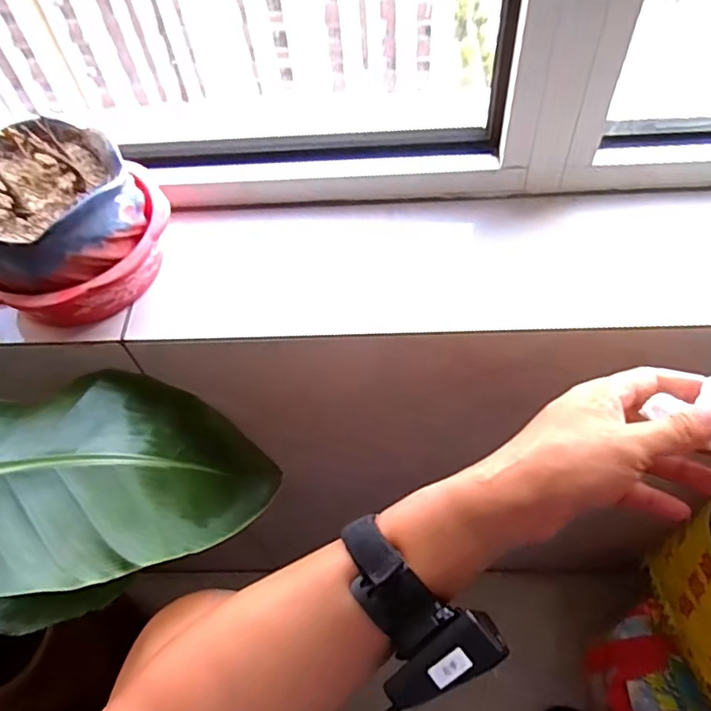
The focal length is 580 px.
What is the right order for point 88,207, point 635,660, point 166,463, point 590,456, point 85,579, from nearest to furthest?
point 590,456, point 85,579, point 88,207, point 166,463, point 635,660

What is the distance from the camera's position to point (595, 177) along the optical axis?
0.484m

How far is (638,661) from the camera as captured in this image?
700 mm

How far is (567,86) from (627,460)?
0.276m

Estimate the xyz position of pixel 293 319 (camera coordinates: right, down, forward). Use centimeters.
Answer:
(-5.3, -2.8, 50.3)

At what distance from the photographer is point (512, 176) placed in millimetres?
488

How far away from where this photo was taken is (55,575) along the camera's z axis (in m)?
0.364

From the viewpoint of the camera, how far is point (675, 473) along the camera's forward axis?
14.64 inches

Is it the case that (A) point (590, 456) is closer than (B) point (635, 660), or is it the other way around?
(A) point (590, 456)

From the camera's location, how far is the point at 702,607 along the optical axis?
0.629m

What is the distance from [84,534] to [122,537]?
2.4 centimetres

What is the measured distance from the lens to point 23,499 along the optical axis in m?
0.385

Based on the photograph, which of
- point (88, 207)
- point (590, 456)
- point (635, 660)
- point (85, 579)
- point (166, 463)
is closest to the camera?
point (590, 456)

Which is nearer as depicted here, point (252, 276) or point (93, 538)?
point (93, 538)

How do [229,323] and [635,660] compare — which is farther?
[635,660]

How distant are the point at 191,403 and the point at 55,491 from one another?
0.129m

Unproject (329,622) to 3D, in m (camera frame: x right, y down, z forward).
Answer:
(-0.015, 0.153, 0.317)

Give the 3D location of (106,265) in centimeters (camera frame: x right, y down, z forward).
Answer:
(-17.7, -6.1, 42.4)

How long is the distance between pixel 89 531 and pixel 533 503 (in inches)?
11.42

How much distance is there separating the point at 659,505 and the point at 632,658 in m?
0.482

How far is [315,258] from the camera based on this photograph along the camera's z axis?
19.99 inches

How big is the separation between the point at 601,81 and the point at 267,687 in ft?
1.489

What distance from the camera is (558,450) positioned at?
31.7 cm
